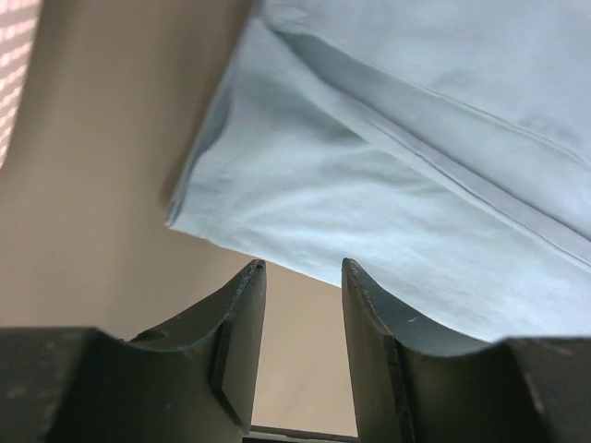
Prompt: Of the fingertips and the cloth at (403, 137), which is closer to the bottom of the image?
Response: The fingertips.

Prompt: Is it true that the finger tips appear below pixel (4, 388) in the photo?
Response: No.

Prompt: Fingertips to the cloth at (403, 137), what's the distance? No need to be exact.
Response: Around 12 centimeters.

